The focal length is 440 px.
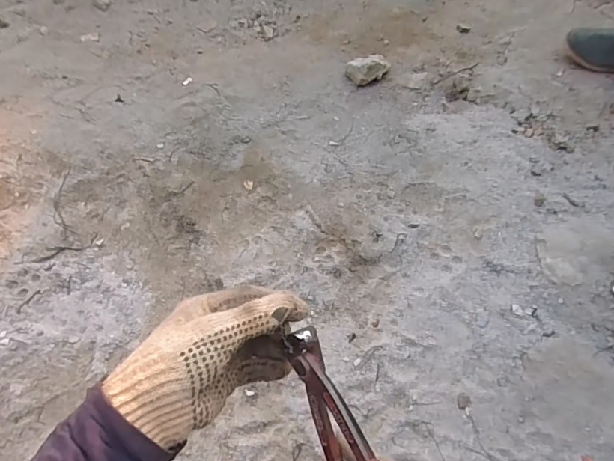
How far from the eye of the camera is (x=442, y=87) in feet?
3.48

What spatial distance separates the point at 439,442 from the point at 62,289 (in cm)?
67.7

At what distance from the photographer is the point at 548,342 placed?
67.8 cm

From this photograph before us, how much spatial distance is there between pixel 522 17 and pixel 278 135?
2.598 feet

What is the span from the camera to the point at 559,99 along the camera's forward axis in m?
1.00

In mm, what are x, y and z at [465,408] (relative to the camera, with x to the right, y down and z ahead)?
(238, 268, 658)

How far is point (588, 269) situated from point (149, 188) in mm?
831

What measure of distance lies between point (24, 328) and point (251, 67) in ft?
2.61

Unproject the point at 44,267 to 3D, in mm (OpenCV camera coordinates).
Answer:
(-485, 68, 809)

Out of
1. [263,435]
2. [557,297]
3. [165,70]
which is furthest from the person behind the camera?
[165,70]

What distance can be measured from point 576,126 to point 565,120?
0.084 feet

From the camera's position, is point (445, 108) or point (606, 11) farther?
point (606, 11)

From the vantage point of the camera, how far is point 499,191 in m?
0.87

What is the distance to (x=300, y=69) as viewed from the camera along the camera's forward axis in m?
1.14

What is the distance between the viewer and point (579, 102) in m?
0.99

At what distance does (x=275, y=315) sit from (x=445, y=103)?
2.883 ft

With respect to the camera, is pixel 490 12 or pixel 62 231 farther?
pixel 490 12

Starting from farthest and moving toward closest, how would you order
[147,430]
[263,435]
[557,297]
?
1. [557,297]
2. [263,435]
3. [147,430]

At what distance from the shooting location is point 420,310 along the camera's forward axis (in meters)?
0.74

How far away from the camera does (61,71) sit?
114.2 cm

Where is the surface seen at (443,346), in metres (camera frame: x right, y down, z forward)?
(0.223, 0.189, 0.716)

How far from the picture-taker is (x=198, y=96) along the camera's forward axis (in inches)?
41.96
